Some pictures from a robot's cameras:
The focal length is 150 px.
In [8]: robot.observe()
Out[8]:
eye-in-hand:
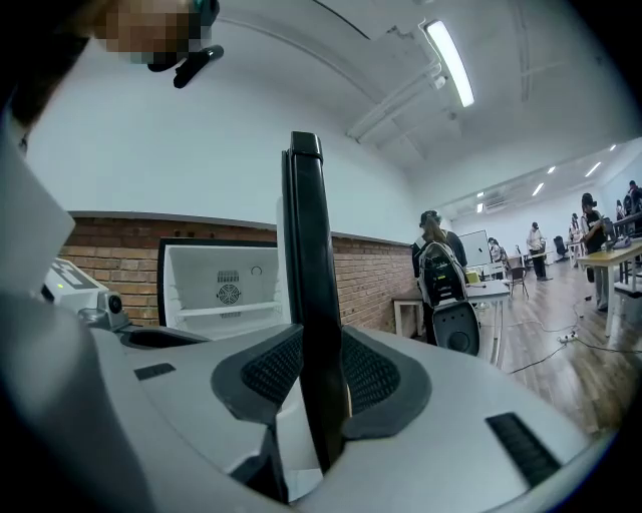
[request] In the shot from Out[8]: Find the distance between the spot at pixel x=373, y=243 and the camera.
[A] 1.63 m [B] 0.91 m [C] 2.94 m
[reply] [A]
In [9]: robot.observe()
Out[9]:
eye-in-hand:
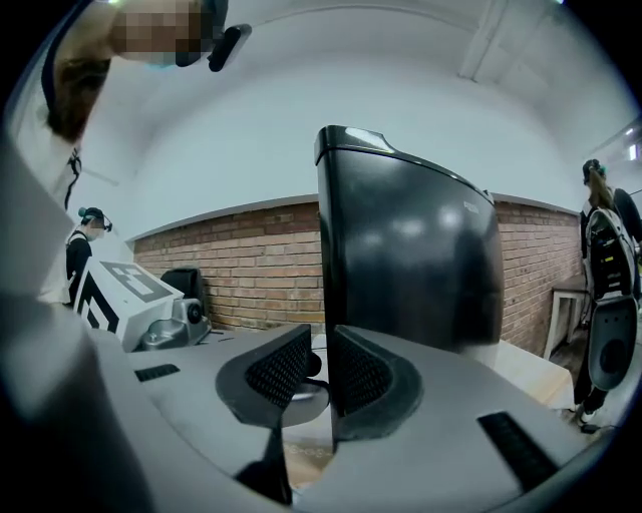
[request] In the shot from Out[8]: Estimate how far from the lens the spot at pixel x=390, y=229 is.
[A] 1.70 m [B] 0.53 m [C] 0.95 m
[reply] [A]
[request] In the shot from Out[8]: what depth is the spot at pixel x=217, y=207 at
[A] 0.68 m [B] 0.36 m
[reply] [A]
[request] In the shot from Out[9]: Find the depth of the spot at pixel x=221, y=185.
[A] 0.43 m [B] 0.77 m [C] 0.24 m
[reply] [B]
